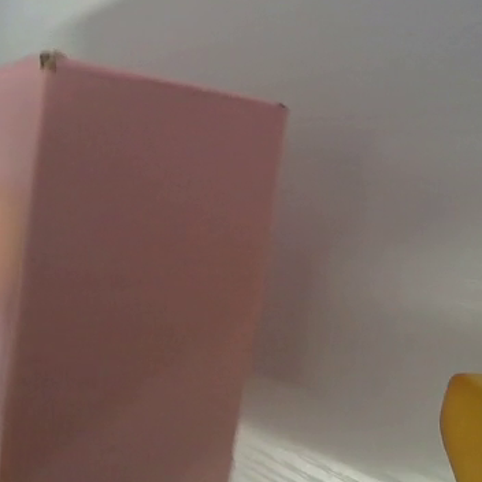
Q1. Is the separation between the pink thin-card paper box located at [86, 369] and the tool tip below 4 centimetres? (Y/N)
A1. Y

